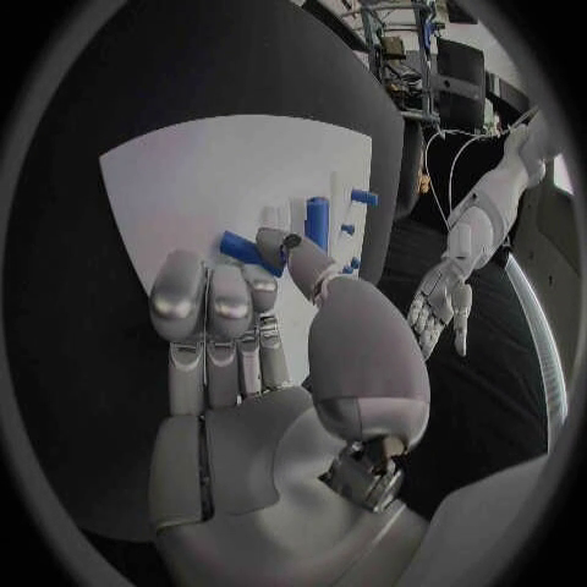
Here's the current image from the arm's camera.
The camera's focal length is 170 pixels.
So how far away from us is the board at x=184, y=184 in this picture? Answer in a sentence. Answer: It's 8.7 cm away.
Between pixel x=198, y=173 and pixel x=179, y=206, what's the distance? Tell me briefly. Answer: About 2.2 cm.
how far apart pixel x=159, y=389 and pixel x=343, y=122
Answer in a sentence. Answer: The distance is about 34.1 cm.
